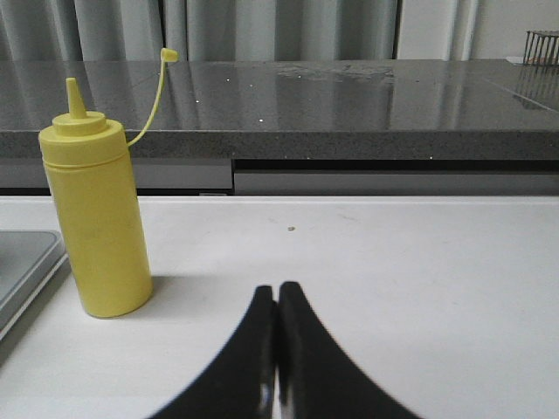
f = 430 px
Along its longest axis, the bottle at (84, 147) measures 19.4 cm.
The depth of the bottle at (84, 147) is 31.1 cm.
